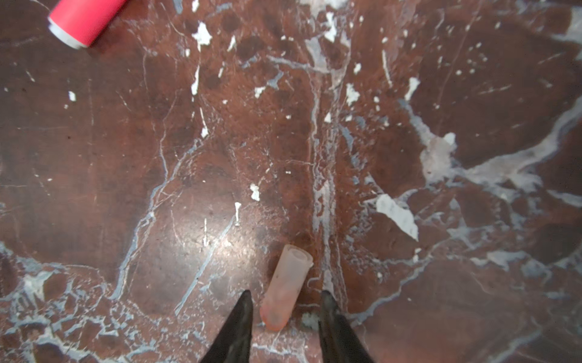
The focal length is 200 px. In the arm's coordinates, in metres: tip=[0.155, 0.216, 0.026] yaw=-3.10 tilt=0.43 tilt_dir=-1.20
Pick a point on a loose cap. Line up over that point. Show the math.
Loose cap: pixel (286, 285)
Spot straight below the gripper: (283, 291)
Offset right in the picture ≈ 0.001 m
Offset up in the picture ≈ 0.002 m
Picture right, in the arm's axes = (cos(yaw), sin(yaw)) = (cos(-3.10), sin(-3.10)) = (-0.999, -0.042)
Picture up, in the arm's axes = (-sin(yaw), cos(yaw)) = (0.042, -0.999)
Move = offset right · picture right + offset up · picture up = 0.001 · (-0.999, -0.042) + 0.002 · (0.042, -0.999) = (-0.001, -0.002) m
Target = tip + move = (0.155, 0.216) + (-0.001, -0.002) = (0.154, 0.214) m
Length of the move = √((-0.001)² + (-0.002)²) = 0.002 m
Lined up already (within 0.02 m)? 0.002 < 0.02, so yes
